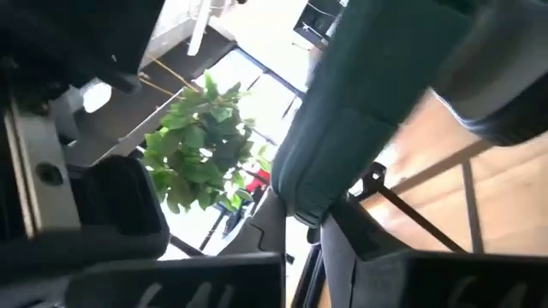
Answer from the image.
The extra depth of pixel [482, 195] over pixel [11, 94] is 0.269 m.
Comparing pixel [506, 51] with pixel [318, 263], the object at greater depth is pixel [318, 263].
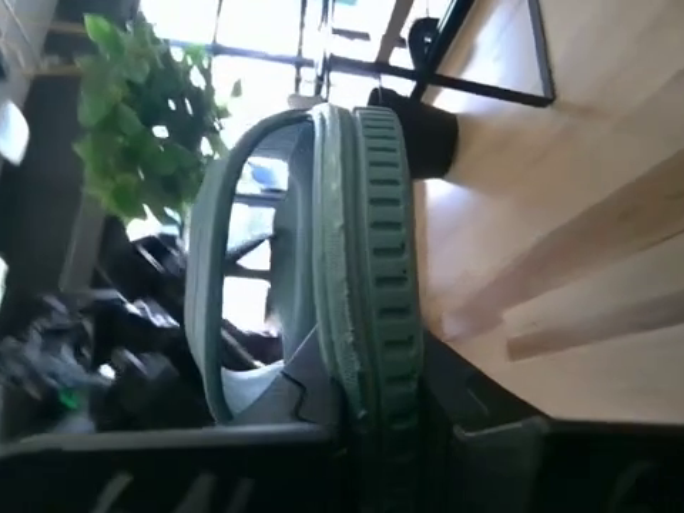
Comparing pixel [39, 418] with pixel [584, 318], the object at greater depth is pixel [584, 318].
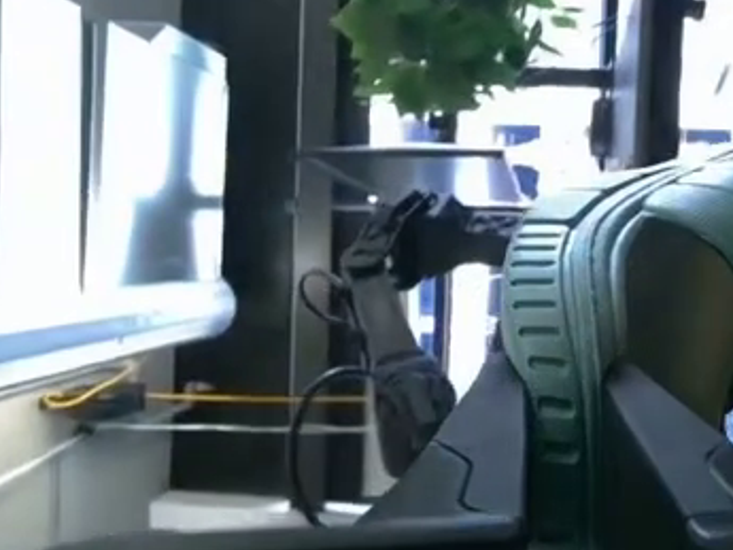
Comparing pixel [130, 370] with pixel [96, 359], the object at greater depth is pixel [130, 370].
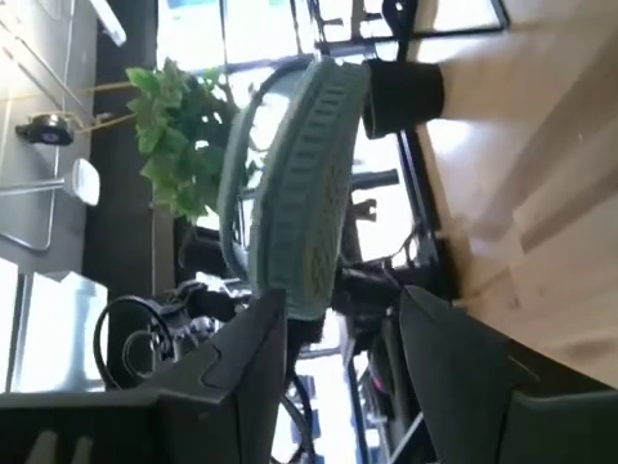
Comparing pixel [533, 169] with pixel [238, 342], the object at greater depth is pixel [533, 169].
